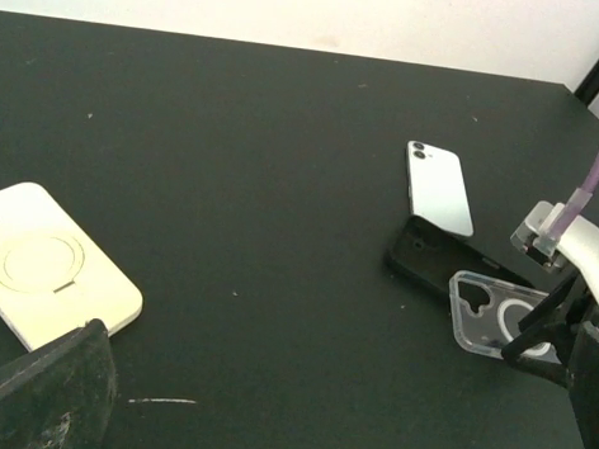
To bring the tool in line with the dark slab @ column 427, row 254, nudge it right.
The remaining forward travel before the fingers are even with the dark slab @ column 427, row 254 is 34.4 cm.
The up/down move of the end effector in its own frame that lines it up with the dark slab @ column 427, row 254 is 20.4 cm down.
